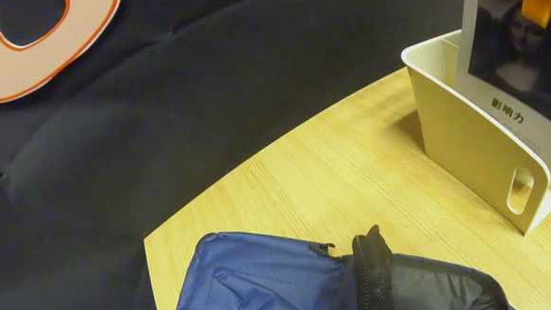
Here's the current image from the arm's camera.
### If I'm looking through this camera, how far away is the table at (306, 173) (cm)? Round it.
About 56 centimeters.

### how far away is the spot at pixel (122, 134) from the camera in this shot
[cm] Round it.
About 48 centimeters.

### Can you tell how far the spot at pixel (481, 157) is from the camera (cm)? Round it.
About 32 centimeters.

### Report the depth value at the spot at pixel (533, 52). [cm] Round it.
About 21 centimeters.

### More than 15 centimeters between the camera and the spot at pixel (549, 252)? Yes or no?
Yes.

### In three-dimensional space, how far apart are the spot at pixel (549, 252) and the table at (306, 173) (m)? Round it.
About 0.44 meters.

